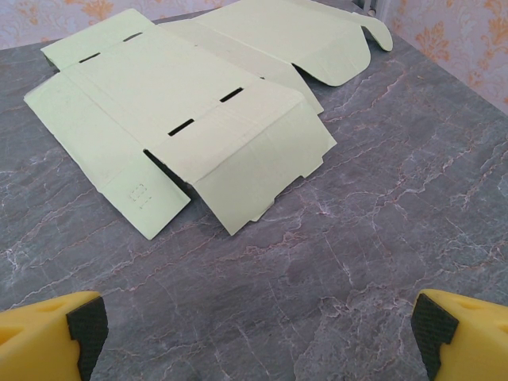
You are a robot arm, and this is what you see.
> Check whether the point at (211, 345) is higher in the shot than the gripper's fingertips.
nope
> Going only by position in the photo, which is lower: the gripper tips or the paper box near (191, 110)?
the gripper tips
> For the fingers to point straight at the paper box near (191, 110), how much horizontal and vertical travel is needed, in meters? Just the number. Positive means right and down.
-0.046, -0.026
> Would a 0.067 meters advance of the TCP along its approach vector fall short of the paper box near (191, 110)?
yep
